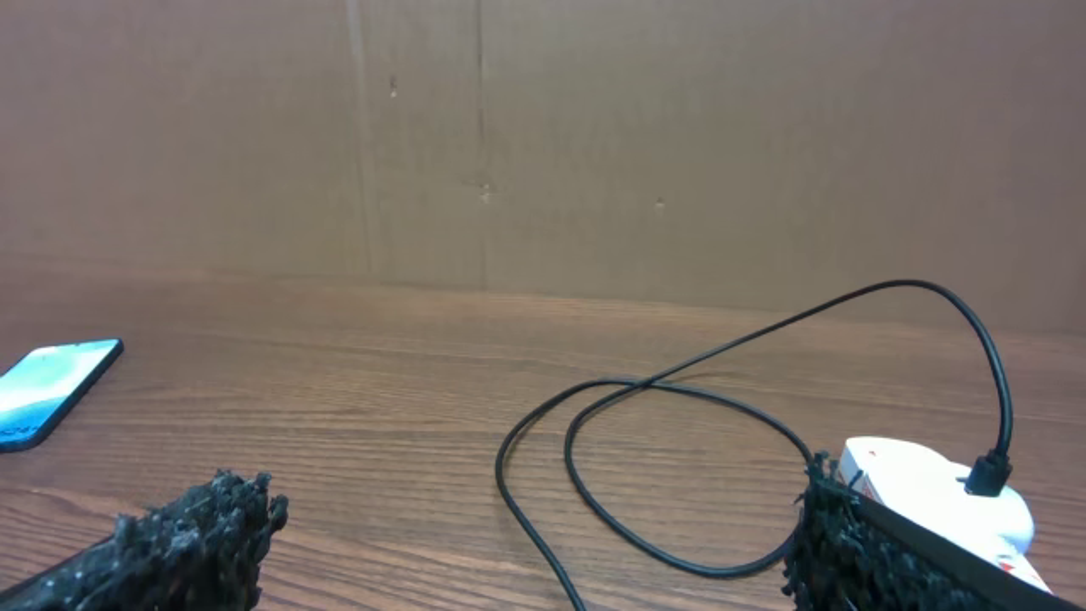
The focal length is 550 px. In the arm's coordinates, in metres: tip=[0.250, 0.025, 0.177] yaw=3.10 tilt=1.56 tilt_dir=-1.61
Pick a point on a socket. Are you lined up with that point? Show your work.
Socket: at (925, 484)
Where the gripper would land if lowered vertically: below the picture
Offset right in the picture ≈ 0.204 m
Offset up in the picture ≈ 0.152 m
Picture right, in the arm's axes = (cos(yaw), sin(yaw)) = (cos(3.10), sin(3.10)) = (-0.999, 0.042)
Picture up, in the arm's axes = (-sin(yaw), cos(yaw)) = (-0.042, -0.999)
Move = offset right × picture right + offset up × picture up = 0.204 × (-0.999, 0.042) + 0.152 × (-0.042, -0.999) = (-0.210, -0.143) m
New position = tip + move = (0.250, 0.025) + (-0.210, -0.143) = (0.040, -0.118) m
Length of the move = √((-0.210)² + (-0.143)²) = 0.254 m
Lined up (within 0.02 m)? 0.254 ≥ 0.02, so no
